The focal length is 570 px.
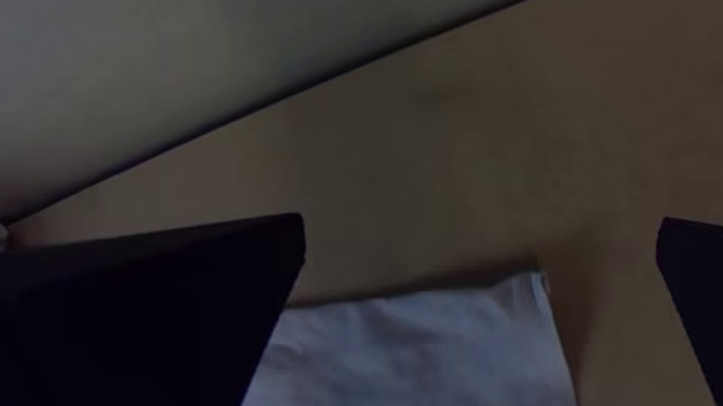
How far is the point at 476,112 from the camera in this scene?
29.3 centimetres

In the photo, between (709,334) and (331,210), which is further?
(331,210)

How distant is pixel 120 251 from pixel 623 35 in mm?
275

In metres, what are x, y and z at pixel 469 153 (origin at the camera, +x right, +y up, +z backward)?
(0.056, 0.026, -0.289)

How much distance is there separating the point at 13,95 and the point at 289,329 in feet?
0.818

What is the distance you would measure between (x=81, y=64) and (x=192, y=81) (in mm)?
77

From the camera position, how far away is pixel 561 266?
25.3cm

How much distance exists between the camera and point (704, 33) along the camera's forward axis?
9.66 inches

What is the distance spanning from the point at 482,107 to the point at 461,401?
0.502 ft

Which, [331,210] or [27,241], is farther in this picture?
[27,241]

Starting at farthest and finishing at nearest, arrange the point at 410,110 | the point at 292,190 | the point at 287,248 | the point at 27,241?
the point at 27,241 > the point at 292,190 > the point at 410,110 > the point at 287,248

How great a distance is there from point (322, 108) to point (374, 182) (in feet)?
0.206

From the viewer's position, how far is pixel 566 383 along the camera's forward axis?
229 millimetres

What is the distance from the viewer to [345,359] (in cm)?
28.7

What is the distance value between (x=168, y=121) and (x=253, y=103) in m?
0.068

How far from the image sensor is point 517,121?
0.282 m

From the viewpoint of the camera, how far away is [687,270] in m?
0.087

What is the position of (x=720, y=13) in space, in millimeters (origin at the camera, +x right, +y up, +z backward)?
(189, 96, -243)

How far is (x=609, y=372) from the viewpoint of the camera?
231mm

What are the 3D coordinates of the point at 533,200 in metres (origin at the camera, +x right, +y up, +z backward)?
(0.083, 0.000, -0.267)

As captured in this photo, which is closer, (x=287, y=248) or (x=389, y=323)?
(x=287, y=248)

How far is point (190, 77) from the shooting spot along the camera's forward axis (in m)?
0.352

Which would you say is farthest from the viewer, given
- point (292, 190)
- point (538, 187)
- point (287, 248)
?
point (292, 190)
